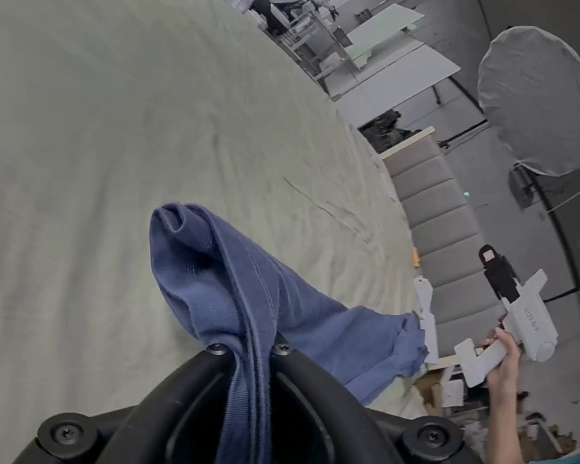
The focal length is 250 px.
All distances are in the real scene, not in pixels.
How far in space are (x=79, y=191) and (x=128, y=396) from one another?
13.4 centimetres

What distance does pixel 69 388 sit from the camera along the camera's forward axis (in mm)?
80

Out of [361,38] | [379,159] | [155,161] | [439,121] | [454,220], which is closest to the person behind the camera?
[155,161]

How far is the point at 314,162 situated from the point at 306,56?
4.80m

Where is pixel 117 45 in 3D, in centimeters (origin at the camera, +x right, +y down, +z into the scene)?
(-17.7, -20.4, 17.4)

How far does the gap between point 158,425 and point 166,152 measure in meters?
0.20

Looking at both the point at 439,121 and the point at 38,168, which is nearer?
the point at 38,168

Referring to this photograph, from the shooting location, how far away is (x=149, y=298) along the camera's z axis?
142 millimetres

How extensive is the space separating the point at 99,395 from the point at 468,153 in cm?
885.8

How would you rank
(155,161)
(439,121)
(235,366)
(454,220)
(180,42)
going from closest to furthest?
(235,366), (155,161), (180,42), (454,220), (439,121)

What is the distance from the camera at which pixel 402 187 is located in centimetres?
128.0

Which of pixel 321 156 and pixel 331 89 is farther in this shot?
pixel 331 89

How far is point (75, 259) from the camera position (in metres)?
0.11

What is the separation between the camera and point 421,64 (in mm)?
2474

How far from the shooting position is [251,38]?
0.54m

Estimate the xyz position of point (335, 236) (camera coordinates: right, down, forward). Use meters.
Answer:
(0.074, 0.007, 0.407)

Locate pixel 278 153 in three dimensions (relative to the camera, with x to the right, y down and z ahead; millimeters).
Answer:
(-15, -116, 358)

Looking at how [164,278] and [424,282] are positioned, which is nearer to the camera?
[164,278]

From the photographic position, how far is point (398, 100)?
2.54 metres

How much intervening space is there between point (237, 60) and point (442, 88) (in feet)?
32.11

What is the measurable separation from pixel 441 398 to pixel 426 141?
6.692ft

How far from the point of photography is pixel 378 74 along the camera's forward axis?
9.728ft

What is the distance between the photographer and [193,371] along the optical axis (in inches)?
2.79
